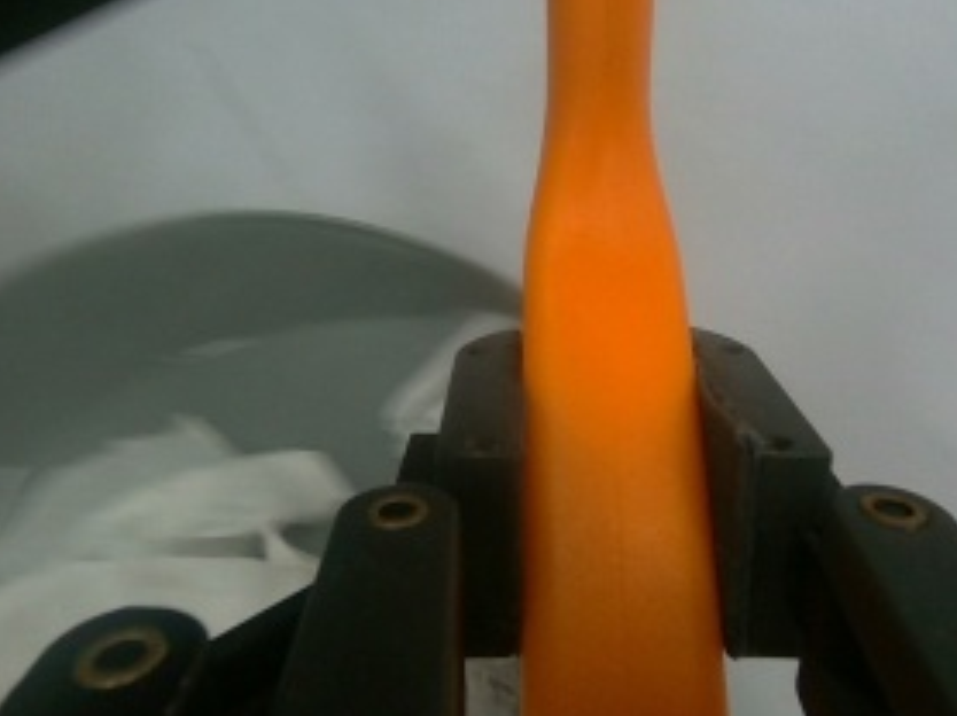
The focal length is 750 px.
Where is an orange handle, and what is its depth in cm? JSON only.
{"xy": [621, 617], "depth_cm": 7.7}
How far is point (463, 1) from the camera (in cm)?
25.5
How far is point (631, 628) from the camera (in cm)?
7.7
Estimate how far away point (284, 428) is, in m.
0.184
